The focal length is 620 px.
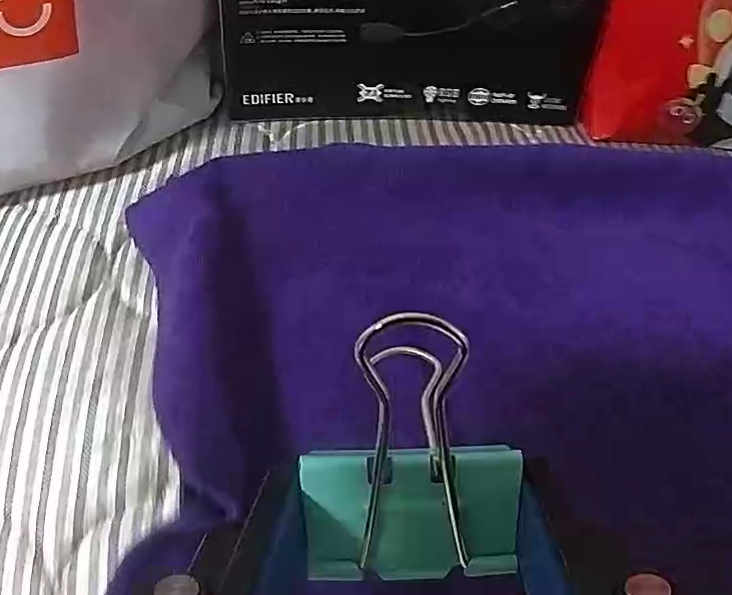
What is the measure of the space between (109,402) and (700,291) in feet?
0.88

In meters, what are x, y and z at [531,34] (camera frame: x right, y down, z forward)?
(0.089, -0.146, 0.309)

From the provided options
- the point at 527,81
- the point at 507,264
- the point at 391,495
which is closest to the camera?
the point at 391,495

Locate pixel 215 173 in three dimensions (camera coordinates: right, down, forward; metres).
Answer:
(-0.065, -0.053, 0.255)

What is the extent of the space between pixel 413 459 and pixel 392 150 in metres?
0.19

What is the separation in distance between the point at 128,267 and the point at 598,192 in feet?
0.75

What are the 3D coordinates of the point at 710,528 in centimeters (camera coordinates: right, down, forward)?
(12.7, 8.6, 19.0)

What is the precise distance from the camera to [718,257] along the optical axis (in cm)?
28.1

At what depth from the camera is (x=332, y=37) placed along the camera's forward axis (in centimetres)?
30.6

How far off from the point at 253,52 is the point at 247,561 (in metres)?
0.29

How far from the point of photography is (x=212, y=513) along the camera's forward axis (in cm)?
16.2

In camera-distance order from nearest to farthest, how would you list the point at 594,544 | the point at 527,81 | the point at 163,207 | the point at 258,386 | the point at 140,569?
the point at 594,544
the point at 140,569
the point at 258,386
the point at 163,207
the point at 527,81

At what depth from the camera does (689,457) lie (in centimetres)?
21.0

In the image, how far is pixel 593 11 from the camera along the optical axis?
0.30m

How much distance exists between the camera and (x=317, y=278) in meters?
0.26

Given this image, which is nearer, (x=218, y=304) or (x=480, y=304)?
(x=218, y=304)

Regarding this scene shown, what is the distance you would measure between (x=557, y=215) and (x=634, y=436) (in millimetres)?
116

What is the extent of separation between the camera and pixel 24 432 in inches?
8.39

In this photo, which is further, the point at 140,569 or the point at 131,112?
the point at 131,112

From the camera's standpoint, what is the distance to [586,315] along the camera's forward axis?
0.831 ft

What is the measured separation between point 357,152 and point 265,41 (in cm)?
9.5

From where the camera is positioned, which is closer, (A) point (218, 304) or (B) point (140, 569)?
(B) point (140, 569)

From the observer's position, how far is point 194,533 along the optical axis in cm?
15.1
